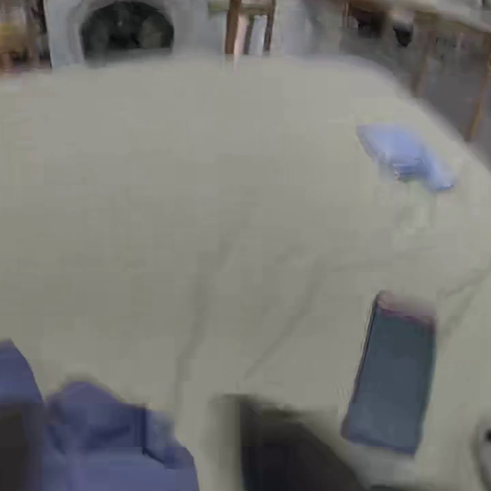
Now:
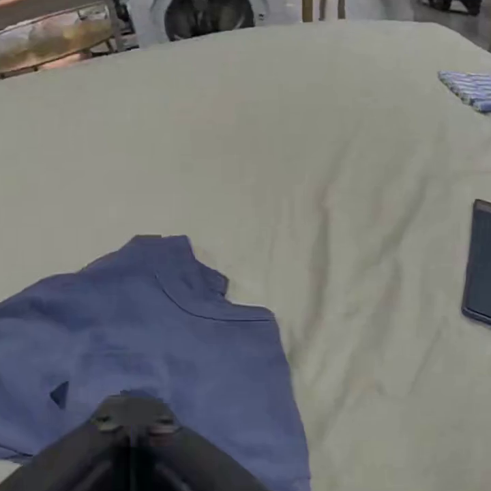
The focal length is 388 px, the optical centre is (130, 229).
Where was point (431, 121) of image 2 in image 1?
[341, 189]
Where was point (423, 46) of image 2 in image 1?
[345, 91]
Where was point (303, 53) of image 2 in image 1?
[214, 96]
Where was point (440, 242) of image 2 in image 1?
[330, 345]
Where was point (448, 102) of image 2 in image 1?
[363, 165]
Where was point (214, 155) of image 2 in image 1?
[96, 220]
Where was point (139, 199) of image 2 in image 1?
[9, 271]
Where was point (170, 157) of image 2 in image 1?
[49, 218]
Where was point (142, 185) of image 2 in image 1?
[14, 253]
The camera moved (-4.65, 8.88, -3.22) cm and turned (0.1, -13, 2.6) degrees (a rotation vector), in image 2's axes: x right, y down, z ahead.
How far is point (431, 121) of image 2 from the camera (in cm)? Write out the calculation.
Same point in image 1: (341, 189)
Lens distortion: too large to triangulate
Estimated depth ≈ 45.3 cm
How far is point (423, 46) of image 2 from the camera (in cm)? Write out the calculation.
Same point in image 1: (345, 91)
Lens distortion: too large to triangulate
Estimated depth ≈ 66.1 cm
